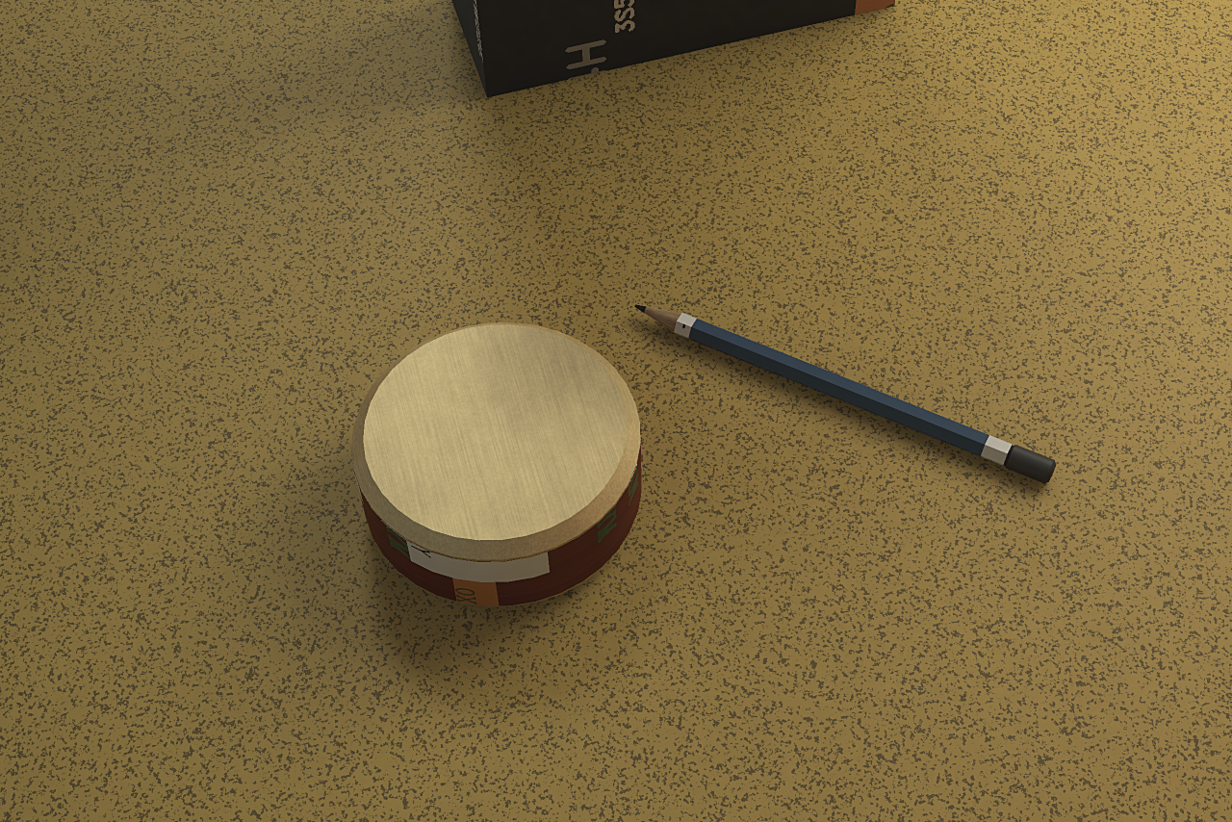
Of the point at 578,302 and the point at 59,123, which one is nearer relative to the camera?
the point at 578,302

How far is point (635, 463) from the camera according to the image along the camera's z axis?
1.678 feet

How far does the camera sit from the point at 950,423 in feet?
1.792

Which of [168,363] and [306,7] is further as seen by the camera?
[306,7]

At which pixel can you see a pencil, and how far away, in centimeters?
[858, 395], 55.4 centimeters

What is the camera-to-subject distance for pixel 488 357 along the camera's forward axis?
530 millimetres

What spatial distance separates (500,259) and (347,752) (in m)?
0.184

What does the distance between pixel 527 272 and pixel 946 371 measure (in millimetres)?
143

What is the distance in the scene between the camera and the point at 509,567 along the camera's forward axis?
1.632 feet

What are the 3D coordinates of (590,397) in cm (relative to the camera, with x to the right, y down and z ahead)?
(-0.8, -0.4, 52.1)

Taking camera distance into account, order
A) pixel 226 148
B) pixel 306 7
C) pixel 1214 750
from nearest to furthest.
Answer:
pixel 1214 750 < pixel 226 148 < pixel 306 7

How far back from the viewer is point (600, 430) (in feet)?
1.686

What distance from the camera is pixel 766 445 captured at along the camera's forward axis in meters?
0.552

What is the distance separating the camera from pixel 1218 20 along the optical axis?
0.660 m

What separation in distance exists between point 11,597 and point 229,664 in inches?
2.84

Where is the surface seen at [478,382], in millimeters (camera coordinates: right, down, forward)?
(-41, -8, 525)

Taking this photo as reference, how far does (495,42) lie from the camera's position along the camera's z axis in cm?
62.3

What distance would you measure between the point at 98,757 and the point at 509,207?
23.2cm
